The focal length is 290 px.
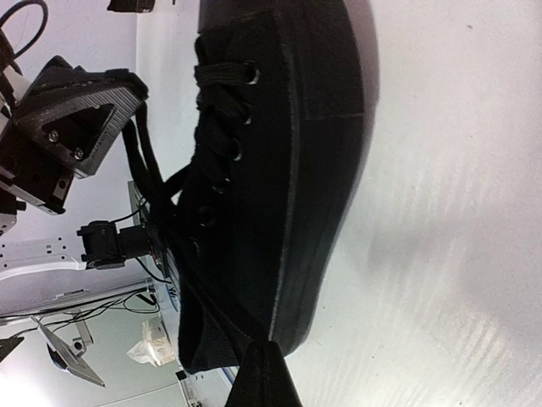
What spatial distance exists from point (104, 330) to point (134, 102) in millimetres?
1595

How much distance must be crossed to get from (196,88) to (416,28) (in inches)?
8.56

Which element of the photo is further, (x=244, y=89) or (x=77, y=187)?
(x=77, y=187)

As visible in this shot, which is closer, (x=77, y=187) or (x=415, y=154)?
(x=415, y=154)

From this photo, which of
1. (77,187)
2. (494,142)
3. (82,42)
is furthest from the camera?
(77,187)

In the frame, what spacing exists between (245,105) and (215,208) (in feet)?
0.157

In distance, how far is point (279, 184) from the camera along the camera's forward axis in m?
0.109

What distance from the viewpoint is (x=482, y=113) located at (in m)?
0.067

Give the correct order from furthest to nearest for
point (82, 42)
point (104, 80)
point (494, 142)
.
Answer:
1. point (82, 42)
2. point (104, 80)
3. point (494, 142)

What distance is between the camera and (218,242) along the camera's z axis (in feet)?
0.439

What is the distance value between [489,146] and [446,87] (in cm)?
2.3

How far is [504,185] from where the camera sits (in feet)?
0.215

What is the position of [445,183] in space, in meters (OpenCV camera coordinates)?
(0.059, -0.007, 0.083)

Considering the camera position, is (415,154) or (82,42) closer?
(415,154)

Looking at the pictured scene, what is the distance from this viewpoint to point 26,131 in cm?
12.5

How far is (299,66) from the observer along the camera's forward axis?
0.284 ft

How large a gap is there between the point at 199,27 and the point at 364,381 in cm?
19.6

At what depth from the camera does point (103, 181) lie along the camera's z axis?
631 millimetres

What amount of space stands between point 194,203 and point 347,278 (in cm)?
8.0

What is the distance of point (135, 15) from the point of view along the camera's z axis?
0.520 meters

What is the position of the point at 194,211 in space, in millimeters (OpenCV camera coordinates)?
(-32, 3, 132)

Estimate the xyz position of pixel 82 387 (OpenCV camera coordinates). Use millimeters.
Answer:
(-1056, 1065, 1231)

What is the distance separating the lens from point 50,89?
0.126m
